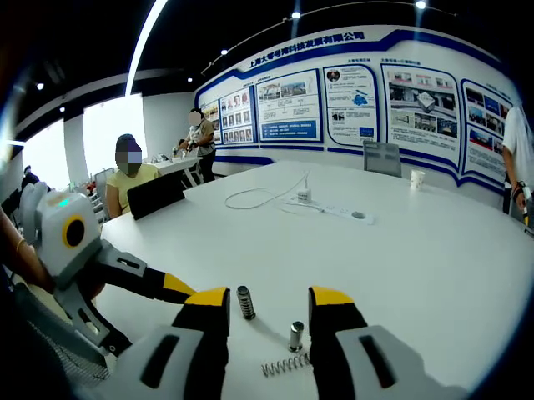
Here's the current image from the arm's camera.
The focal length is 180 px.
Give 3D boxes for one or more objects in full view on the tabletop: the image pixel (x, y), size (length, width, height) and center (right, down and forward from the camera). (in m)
- metal cylindrical pin: [294, 345], [0.014, 0.011, 0.059], [0.028, 0.139, 0.133] m
- metal cylindrical pin: [244, 296], [0.012, 0.012, 0.058], [-0.024, 0.125, 0.179] m

